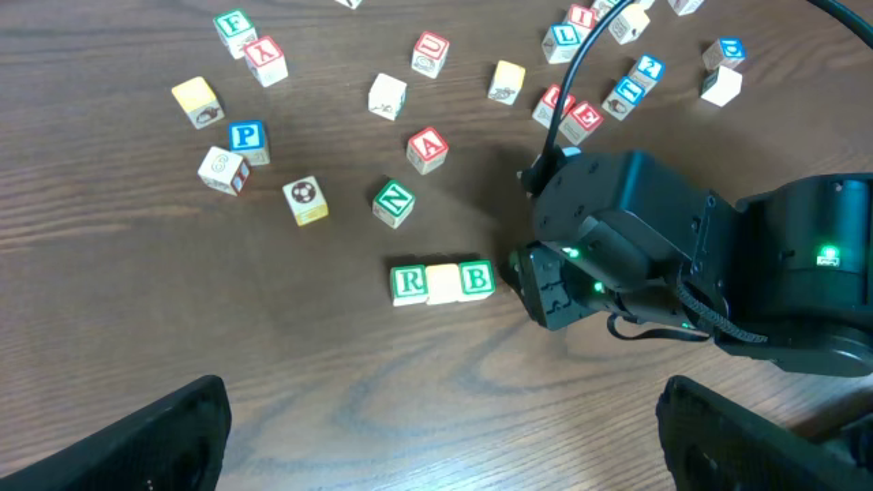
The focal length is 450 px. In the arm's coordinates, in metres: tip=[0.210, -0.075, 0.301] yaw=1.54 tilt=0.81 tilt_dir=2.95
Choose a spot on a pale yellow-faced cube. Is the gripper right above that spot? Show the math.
Pale yellow-faced cube: at (508, 82)
Going straight down, the gripper lands at: (377, 402)
Gap right in the picture: about 0.118 m
Gap up in the picture: about 0.326 m
Picture right, in the arm's axes = (cos(yaw), sin(yaw)) = (cos(1.54), sin(1.54)) = (0.031, 1.000)
Picture up, in the arm's axes = (-sin(yaw), cos(yaw)) = (-1.000, 0.031)
Move = gap right * picture right + gap up * picture up = 0.118 * (0.031, 1.000) + 0.326 * (-1.000, 0.031) = (-0.322, 0.128) m
Goal = tip + move = (0.210, -0.075) + (-0.322, 0.128) = (-0.112, 0.053) m
Length of the move = sqrt((-0.322)^2 + 0.128^2) = 0.347 m
Lined up (within 0.02 m)? 0.347 >= 0.02, so no
